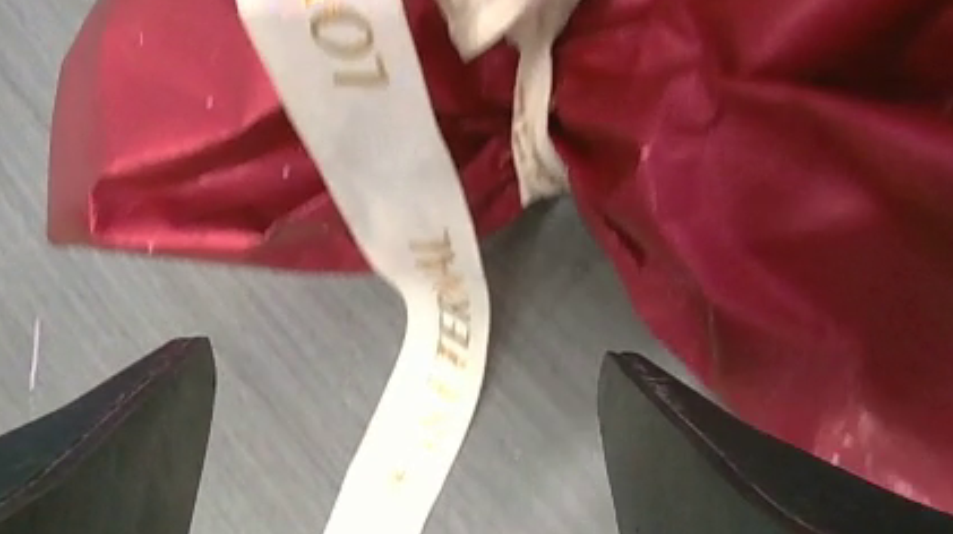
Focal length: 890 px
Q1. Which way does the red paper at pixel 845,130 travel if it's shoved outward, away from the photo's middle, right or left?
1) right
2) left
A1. 1) right

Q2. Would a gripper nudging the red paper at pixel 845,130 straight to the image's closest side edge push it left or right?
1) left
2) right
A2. 2) right

